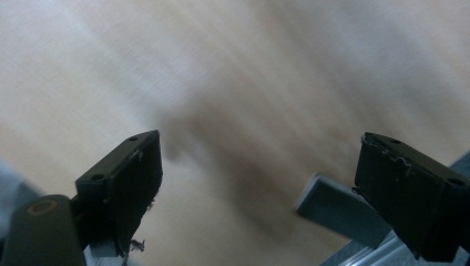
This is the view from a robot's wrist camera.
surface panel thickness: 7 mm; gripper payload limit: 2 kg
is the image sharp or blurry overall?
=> rather blurry and soft
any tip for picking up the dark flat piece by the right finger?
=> Line the jaws up with its edges and close gently so it doesn't slide or tip.
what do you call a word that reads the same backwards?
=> a palindrome
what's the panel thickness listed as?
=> The surface panel is listed as 7 mm thick.
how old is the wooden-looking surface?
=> can't tell from a photo
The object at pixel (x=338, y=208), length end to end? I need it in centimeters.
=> 4.2 cm
